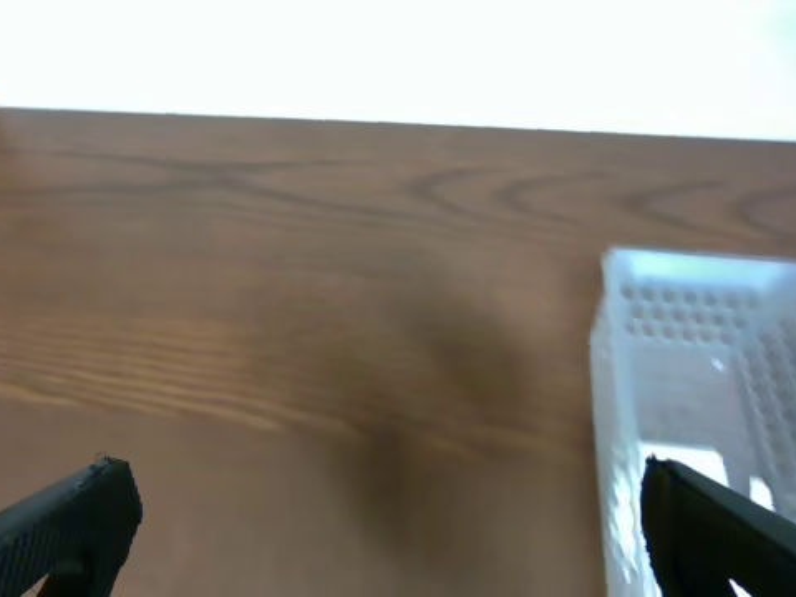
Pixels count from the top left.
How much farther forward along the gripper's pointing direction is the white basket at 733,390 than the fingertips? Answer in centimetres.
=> 24.0 centimetres
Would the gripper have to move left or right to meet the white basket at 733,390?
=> Right
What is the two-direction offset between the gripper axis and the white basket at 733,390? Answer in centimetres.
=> 24.7 centimetres right, 15.1 centimetres down
